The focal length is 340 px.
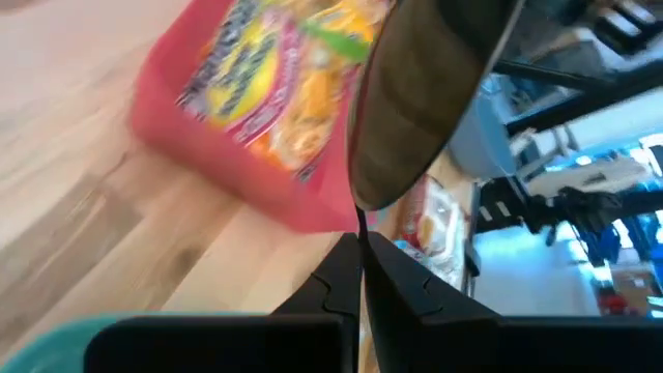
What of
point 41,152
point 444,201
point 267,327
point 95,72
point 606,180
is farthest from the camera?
point 606,180

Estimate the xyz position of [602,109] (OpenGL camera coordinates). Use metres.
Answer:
(0.466, 0.140, -0.575)

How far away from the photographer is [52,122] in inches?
7.43

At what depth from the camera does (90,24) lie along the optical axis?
0.722ft

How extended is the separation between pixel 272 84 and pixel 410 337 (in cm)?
21.4

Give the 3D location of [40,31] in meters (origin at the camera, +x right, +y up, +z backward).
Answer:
(-0.174, 0.094, -0.198)

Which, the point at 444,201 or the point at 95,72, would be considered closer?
the point at 95,72

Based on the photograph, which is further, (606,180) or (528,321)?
(606,180)

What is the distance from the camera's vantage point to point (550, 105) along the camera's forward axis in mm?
618

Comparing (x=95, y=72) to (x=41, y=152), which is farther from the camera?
(x=95, y=72)

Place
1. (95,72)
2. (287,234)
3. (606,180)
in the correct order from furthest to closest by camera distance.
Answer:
(606,180) → (287,234) → (95,72)

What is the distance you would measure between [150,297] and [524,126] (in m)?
0.688

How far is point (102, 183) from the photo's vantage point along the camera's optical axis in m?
0.198

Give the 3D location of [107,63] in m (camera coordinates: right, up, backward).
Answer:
(-0.150, 0.084, -0.220)

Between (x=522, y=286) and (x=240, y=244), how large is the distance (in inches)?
134.95

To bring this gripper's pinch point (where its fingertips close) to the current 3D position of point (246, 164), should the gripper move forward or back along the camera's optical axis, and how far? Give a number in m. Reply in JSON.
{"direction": "forward", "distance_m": 0.102}

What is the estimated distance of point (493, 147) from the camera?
61.1cm

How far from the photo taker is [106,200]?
19.6 cm

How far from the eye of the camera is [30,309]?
0.525 ft

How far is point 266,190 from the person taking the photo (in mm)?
238

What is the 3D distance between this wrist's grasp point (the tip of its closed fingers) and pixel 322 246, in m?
0.202

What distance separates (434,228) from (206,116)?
26.9 cm

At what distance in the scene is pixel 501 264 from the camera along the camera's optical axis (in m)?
2.864

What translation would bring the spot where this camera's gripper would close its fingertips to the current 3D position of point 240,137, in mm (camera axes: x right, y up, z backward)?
(-74, 55, -120)

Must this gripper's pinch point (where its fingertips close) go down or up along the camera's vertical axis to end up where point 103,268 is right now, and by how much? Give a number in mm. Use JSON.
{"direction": "down", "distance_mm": 25}

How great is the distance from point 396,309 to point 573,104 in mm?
689

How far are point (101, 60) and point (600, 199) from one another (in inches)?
33.71
